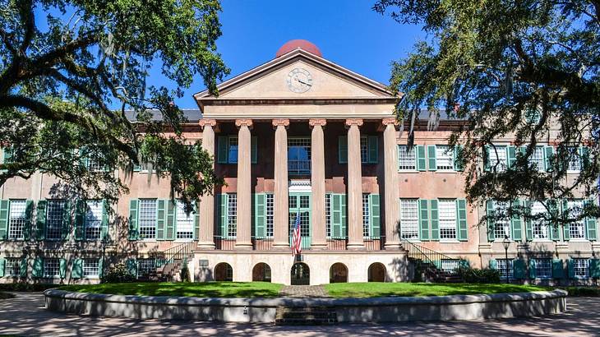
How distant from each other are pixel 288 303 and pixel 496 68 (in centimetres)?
792

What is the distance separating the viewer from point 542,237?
31328 millimetres

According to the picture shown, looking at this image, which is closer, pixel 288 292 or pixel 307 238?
pixel 288 292

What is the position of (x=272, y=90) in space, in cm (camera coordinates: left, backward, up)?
(149, -2941, 420)

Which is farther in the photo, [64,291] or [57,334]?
[64,291]

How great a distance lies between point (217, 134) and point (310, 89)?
19.8 ft

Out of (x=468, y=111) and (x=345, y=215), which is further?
(x=345, y=215)

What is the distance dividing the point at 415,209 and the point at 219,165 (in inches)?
453

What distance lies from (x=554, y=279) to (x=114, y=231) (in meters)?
25.0

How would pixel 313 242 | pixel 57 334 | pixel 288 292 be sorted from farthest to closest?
pixel 313 242
pixel 288 292
pixel 57 334

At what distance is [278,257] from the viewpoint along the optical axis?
27.6 meters

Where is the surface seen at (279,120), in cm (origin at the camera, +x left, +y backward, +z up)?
(112, -2905, 257)

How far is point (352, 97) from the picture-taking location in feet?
95.8

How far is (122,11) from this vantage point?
12719mm

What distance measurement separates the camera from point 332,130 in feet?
103

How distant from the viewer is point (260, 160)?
31484mm

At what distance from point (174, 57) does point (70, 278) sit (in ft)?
68.9

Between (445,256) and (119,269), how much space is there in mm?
17255

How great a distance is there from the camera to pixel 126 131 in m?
15.8

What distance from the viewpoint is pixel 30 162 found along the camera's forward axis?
21000mm

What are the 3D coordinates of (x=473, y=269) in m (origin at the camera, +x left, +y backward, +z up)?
(-8.74, -27.36, -5.06)

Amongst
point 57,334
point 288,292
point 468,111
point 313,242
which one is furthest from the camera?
point 313,242

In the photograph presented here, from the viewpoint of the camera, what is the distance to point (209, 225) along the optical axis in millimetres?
28281
